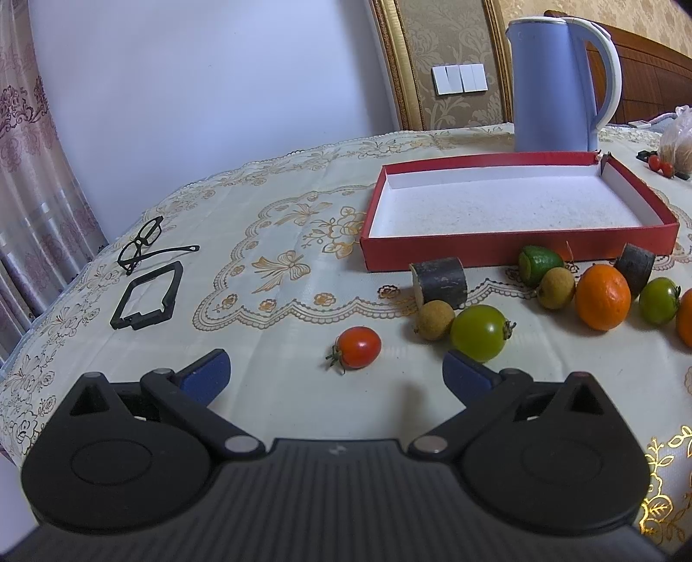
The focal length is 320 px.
If the green tomato near <478, 333> rolls and bumps the red cherry tomato near <358, 347>, does the red cherry tomato near <358, 347> get pushed left or right as the camera sees it?
left
After rotating the frame by 180°, which direction from the green tomato near <478, 333>, right or left, would you look to find the red cherry tomato near <358, 347>?
right
